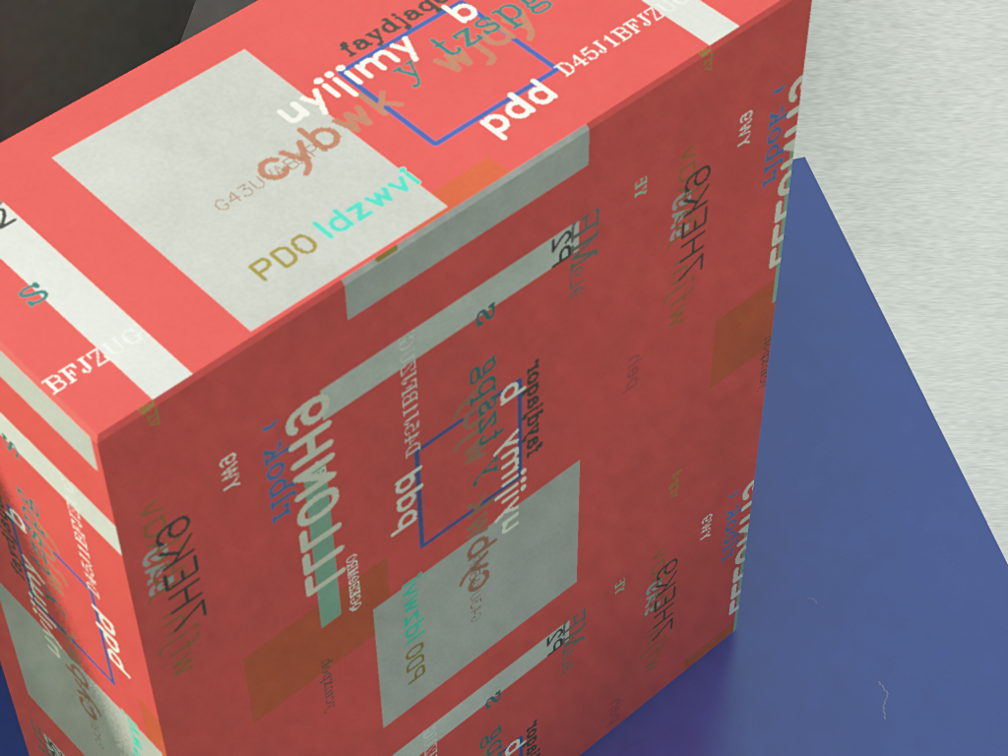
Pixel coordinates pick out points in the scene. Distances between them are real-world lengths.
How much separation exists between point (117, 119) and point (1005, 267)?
1.625 metres

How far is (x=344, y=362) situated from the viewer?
0.363m

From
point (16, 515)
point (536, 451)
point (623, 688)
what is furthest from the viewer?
point (623, 688)

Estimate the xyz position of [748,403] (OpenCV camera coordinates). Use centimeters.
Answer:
(5.2, 0.5, 47.8)

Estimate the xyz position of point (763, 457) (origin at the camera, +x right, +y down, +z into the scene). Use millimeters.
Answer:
(67, 21, 582)

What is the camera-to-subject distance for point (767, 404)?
0.594 meters

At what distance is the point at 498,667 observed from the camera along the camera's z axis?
1.529ft

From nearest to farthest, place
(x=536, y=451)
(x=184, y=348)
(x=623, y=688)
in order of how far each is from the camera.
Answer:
(x=184, y=348) < (x=536, y=451) < (x=623, y=688)

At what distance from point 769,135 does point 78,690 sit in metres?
0.165

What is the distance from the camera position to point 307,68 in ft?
1.258

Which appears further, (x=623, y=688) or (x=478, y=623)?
(x=623, y=688)

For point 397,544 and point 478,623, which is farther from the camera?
point 478,623

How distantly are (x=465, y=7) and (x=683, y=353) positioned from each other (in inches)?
3.50

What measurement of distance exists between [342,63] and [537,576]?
0.401 ft

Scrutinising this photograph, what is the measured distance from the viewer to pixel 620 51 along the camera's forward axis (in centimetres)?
38.6

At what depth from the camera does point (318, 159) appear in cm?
36.8

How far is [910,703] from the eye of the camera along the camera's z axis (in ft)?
1.747

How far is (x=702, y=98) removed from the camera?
39.4 cm

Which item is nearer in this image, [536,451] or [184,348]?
[184,348]

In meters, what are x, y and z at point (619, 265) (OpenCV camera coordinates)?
(0.021, -0.020, 0.406)

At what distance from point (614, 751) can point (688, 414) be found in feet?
0.336

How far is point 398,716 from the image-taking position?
1.466ft

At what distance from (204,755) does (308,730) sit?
2.8 centimetres
